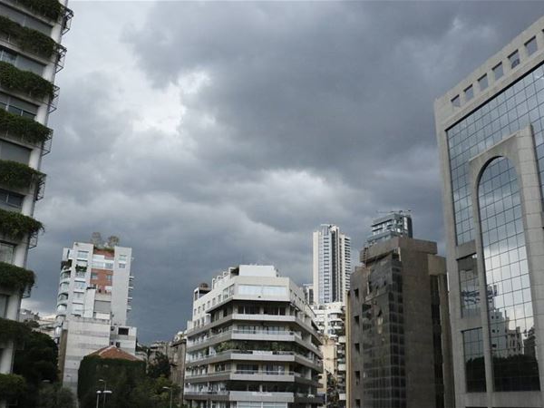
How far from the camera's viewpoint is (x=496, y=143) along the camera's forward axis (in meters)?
52.6

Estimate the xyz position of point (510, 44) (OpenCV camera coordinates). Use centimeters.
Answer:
(2046, -1371, 5300)

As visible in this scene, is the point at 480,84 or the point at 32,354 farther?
the point at 32,354

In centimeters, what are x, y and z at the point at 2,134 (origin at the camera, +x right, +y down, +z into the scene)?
(-1843, -474, 4026)

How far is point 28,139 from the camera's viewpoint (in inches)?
1624

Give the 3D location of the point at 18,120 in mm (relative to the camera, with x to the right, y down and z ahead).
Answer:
(-17456, -5779, 40656)

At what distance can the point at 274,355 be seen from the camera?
3002 inches

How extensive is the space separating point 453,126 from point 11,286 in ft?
141

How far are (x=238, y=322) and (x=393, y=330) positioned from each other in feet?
68.6

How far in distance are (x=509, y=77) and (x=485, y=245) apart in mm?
14340

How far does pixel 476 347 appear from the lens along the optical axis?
51830mm

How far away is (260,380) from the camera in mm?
75525

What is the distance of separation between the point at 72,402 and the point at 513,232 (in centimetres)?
4751

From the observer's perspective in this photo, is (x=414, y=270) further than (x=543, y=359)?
Yes

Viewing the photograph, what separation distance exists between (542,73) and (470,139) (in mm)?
10056

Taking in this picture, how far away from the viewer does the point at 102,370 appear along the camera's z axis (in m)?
75.0

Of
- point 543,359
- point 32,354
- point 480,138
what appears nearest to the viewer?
point 543,359

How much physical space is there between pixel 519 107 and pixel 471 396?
79.9 feet

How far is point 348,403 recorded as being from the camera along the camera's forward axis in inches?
3169

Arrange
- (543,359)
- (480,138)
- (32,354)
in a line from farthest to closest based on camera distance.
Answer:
(32,354), (480,138), (543,359)

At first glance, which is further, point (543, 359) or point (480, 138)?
point (480, 138)

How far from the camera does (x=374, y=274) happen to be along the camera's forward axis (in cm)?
7550

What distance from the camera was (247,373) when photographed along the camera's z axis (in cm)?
7594
